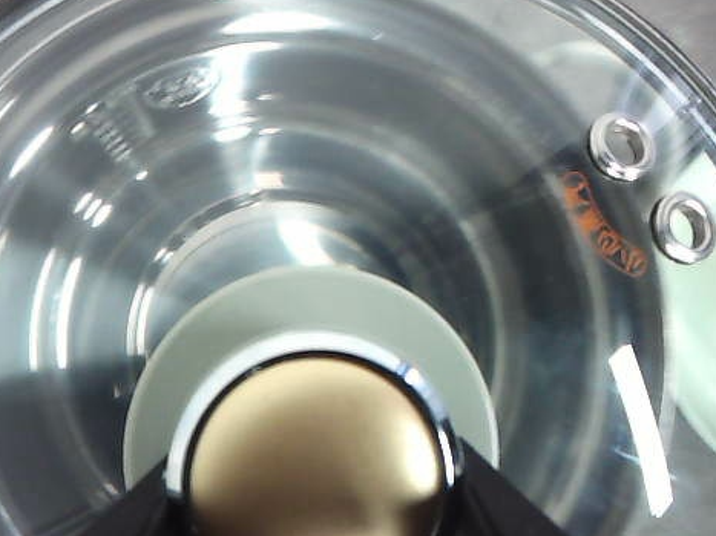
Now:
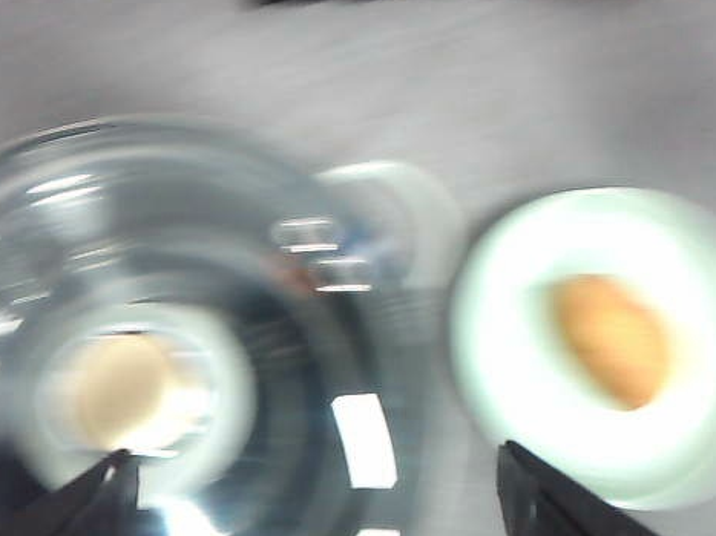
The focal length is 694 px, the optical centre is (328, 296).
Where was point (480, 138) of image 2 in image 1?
[700, 16]
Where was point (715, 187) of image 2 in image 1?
out of view
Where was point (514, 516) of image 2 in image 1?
on the gripper
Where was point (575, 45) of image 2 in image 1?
out of view
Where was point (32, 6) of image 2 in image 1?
out of view
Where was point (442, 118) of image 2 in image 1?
out of view
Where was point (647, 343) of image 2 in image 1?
out of view
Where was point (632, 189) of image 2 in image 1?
out of view
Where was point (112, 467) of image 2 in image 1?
on the gripper
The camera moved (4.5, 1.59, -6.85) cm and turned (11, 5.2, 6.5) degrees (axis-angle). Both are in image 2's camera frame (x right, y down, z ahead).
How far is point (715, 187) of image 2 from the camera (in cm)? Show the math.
Match in image 1: out of view, so can't triangulate
Depth ≈ 51.2 cm
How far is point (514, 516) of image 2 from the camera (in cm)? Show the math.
Match in image 1: it moves with the camera, so can't triangulate
Depth ≈ 11.6 cm
